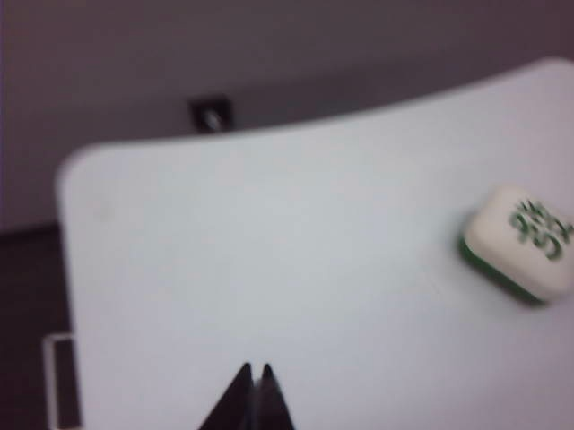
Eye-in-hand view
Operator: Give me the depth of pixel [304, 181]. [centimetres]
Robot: 44.4cm.
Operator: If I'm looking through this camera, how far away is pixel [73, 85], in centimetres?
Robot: 70.7cm.
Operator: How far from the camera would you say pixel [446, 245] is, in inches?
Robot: 16.7in.
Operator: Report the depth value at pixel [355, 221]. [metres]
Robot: 0.427m.
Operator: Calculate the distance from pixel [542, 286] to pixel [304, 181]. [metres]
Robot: 0.246m.
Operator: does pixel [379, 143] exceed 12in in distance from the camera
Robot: Yes.
